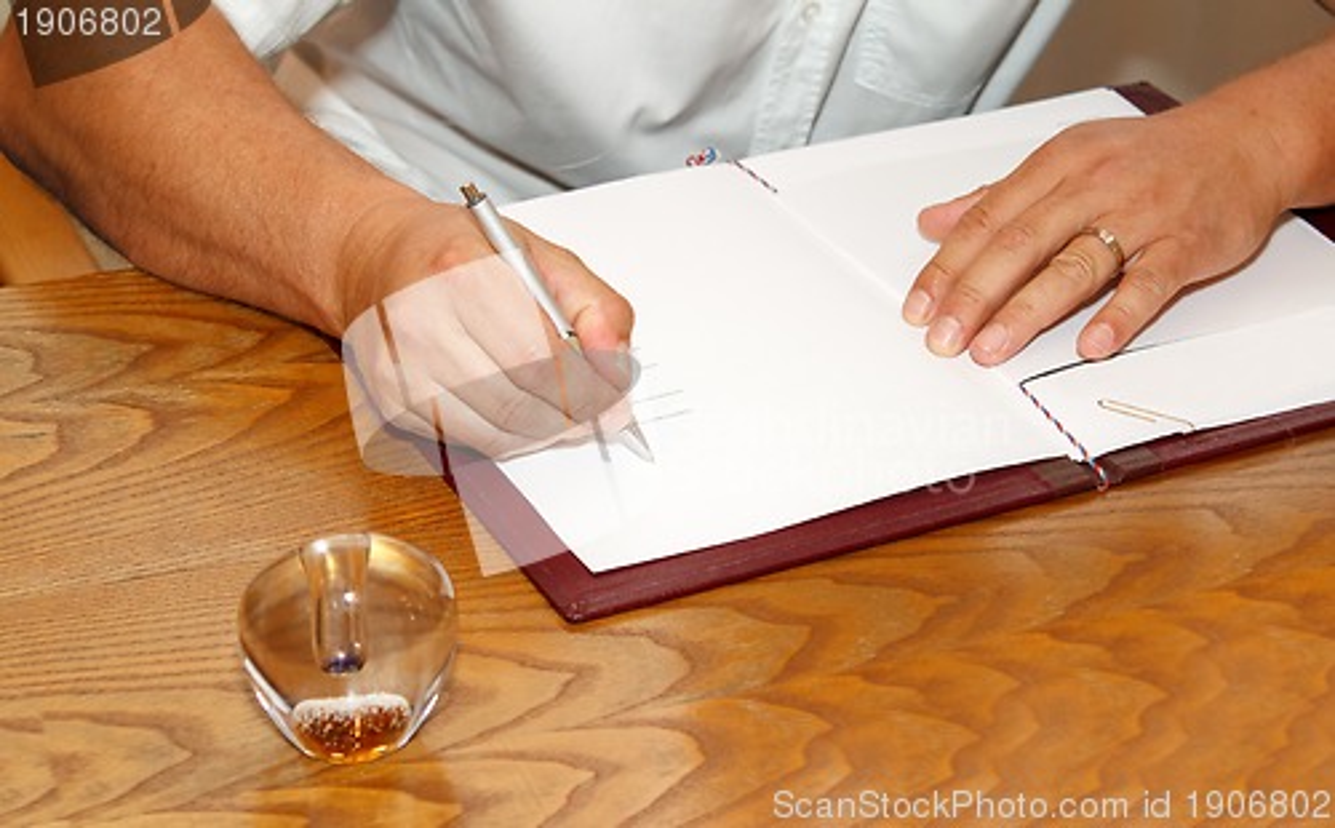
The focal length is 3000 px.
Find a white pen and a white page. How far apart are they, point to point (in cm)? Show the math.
White pen: pixel (540, 297), depth ≈ 129.9 cm
White page: pixel (754, 380), depth ≈ 135.9 cm
Difference across the image ≈ 10.1 cm
Depth difference = 135.9 − 129.9 = 6.0 cm
Distance = √(difference across the image² + depth difference²) = √(10.1² + 6.0²) = 11.7 cm
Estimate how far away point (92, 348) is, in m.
1.404
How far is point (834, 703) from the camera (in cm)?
119.3
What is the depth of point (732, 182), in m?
1.529
